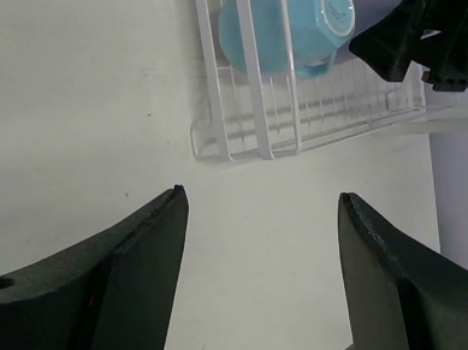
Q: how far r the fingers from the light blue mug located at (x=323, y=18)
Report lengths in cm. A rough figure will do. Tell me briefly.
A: My estimate: 27 cm.
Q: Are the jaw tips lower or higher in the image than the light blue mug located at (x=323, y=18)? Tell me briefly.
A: In the image, the jaw tips appear lower than the light blue mug located at (x=323, y=18).
